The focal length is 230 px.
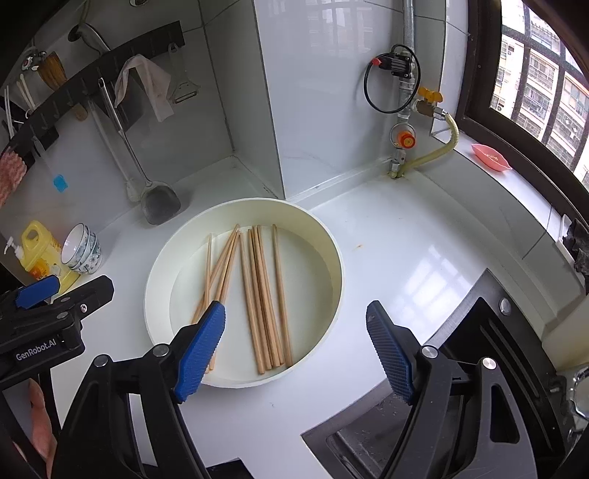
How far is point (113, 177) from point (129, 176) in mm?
45

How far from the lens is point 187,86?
32.9cm

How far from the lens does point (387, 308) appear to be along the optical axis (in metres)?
0.322

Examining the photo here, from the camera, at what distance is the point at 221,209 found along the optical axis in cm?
37.1

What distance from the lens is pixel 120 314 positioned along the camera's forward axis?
0.347m

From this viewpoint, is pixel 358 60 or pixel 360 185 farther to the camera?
pixel 360 185

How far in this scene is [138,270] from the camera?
1.339 feet

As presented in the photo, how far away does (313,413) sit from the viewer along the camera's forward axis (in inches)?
9.63

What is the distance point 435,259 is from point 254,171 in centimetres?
42.1

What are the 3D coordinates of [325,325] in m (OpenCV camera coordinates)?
(0.040, 0.100, 0.293)

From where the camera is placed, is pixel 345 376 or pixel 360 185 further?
pixel 360 185

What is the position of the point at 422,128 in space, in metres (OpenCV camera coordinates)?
(0.275, -0.265, 0.383)

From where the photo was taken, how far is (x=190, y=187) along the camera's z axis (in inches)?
21.48

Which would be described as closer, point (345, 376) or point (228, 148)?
point (345, 376)

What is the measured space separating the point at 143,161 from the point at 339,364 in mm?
584

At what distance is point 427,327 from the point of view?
0.966 ft

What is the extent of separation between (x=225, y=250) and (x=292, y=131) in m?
0.224

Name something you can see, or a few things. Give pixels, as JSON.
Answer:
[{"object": "black stove", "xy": [479, 350]}]
